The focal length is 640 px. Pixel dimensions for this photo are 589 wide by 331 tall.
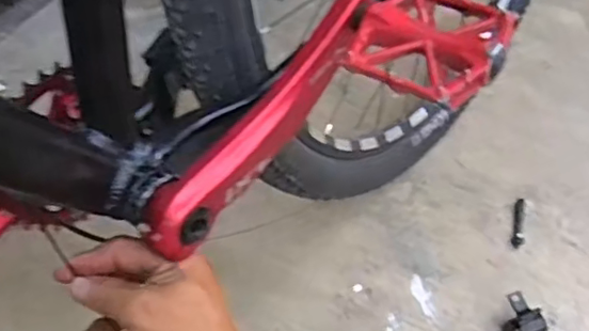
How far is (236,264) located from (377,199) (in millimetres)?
192

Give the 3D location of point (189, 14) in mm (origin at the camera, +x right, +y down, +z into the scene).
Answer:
(-67, -96, 421)

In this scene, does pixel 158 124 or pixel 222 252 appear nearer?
pixel 158 124

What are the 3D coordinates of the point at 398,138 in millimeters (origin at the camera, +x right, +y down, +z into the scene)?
(125, -32, 769)

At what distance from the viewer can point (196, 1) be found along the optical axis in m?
0.414

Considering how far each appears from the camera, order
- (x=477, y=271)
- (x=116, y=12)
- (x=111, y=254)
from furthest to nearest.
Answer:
(x=477, y=271) > (x=111, y=254) > (x=116, y=12)

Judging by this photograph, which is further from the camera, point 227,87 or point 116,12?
point 227,87

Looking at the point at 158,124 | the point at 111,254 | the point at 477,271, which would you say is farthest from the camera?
the point at 477,271

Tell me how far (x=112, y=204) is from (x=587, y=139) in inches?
27.94

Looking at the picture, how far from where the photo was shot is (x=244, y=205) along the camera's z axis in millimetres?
787

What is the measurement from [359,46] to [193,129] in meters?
0.123

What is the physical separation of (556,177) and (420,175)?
184 millimetres

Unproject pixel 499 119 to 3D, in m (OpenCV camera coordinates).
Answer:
(0.288, -0.064, 0.894)

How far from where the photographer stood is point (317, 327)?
0.693 m

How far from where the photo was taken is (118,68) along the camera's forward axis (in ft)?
1.313

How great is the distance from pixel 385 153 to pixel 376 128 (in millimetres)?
37

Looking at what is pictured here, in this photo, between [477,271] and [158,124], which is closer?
[158,124]

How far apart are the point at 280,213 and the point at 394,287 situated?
16.9cm

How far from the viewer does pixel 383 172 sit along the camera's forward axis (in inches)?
29.90

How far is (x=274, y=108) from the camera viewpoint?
1.362 feet

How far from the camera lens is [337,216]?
78.4cm

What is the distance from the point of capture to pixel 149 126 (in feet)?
1.524

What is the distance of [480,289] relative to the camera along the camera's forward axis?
72.2 centimetres
